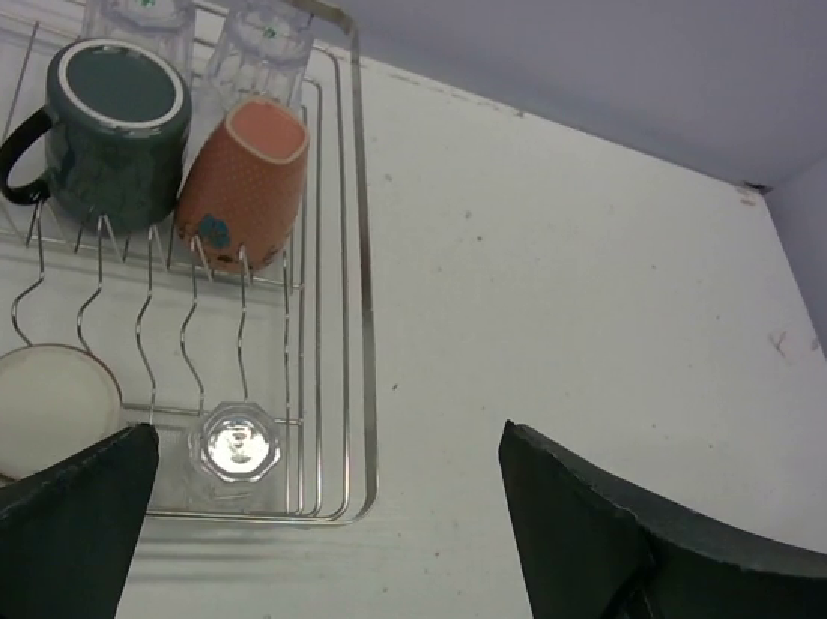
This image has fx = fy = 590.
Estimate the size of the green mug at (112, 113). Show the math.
Real span ≈ 11.8 cm
Edges: (70, 217), (139, 47)
Span in the image = √((139 − 70)² + (217 − 47)²) = 183 px
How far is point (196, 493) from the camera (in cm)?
38.6
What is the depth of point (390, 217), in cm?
55.0
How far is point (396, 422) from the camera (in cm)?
46.6
